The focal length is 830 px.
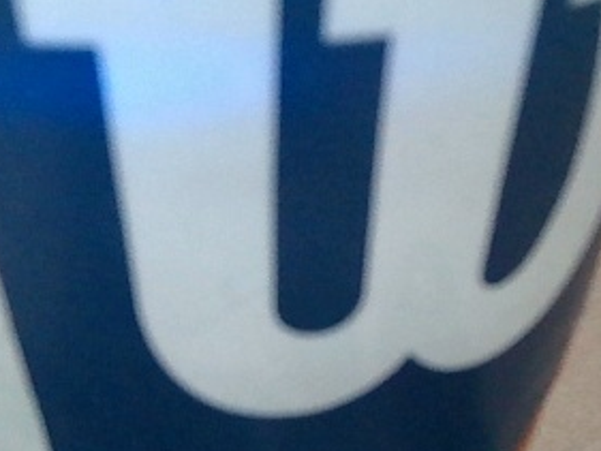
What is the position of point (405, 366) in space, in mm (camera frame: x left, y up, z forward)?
(-8, -11, 64)

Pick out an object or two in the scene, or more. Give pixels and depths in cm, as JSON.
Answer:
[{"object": "can", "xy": [294, 212], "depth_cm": 5.4}]

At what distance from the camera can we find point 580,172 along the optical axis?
0.212 ft

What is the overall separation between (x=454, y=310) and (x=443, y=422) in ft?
0.039

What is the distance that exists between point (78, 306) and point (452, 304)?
0.028 m

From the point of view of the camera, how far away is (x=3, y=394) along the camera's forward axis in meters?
0.061

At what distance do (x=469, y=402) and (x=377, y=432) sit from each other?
1.0 centimetres

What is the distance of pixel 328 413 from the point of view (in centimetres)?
6.3

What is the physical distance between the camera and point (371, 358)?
62mm

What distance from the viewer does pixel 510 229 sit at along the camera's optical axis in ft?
0.205

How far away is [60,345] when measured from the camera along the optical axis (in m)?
0.057

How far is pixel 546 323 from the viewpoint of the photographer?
0.076 meters

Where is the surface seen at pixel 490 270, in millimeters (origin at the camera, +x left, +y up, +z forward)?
(-15, -4, 64)

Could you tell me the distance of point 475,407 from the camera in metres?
0.073
